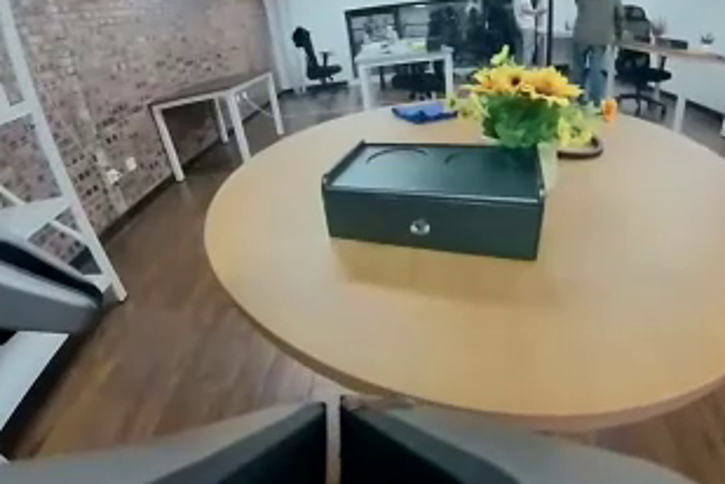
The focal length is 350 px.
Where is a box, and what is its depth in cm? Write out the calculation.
Pixel: (421, 196)
Endpoints: (322, 189), (542, 205)
Apparent span = sqrt((542 - 322)^2 + (205 - 189)^2) = 221 px
Physical span ≈ 23.0 cm
Distance = focal length * physical span / apparent span = 350 * 23.0 / 221 = 36.4 cm
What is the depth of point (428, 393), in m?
0.236
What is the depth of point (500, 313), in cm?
28.3
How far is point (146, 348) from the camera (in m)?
1.335
